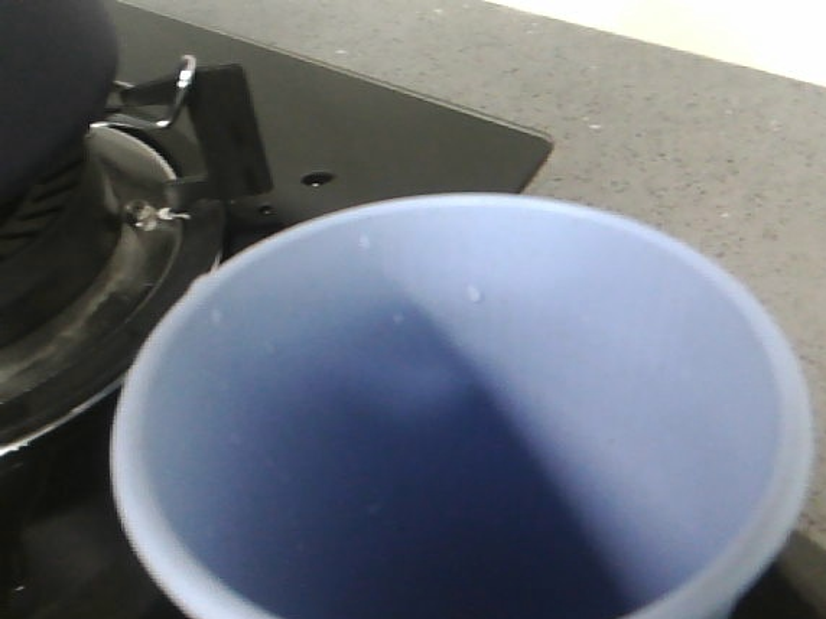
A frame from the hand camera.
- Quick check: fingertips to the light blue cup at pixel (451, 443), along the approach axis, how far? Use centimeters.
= 2.0
